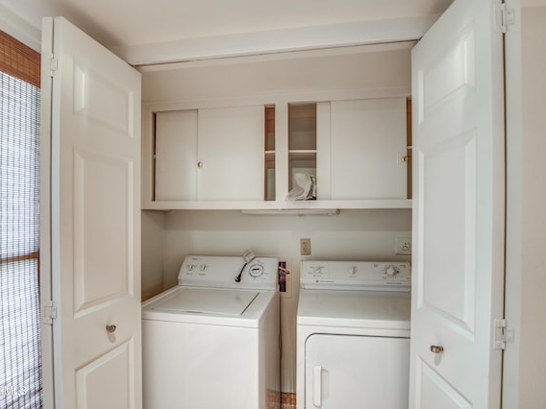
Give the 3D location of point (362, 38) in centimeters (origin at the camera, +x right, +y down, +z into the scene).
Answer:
(41, -76, 126)

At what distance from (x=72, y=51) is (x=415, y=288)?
5.61 feet

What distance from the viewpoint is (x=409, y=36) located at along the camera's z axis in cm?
124

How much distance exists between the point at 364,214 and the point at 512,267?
50.1 inches

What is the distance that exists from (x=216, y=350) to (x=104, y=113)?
1.27 m

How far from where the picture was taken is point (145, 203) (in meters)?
2.00

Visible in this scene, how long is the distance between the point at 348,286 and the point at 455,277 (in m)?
1.01

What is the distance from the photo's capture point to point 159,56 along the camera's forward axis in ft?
4.61

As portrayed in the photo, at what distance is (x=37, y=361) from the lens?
1210 millimetres

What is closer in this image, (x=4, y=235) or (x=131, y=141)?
(x=4, y=235)

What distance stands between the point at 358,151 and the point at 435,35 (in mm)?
777

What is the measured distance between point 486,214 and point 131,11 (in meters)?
1.55

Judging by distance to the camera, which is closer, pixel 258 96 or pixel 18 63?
pixel 18 63

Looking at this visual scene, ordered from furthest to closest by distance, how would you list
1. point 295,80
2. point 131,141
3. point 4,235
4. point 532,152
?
point 295,80
point 131,141
point 4,235
point 532,152

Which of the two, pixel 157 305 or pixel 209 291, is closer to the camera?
pixel 157 305

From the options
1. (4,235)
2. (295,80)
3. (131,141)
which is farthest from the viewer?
(295,80)

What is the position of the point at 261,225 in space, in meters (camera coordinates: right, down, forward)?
(-0.09, 0.16, 2.18)

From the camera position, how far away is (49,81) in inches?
39.0

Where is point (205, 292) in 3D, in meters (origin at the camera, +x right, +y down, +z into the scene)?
(-0.48, 0.62, 1.91)

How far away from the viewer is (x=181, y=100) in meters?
1.95

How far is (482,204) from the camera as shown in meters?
0.86

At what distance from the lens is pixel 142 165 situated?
2.02 metres

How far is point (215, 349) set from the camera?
56.1 inches
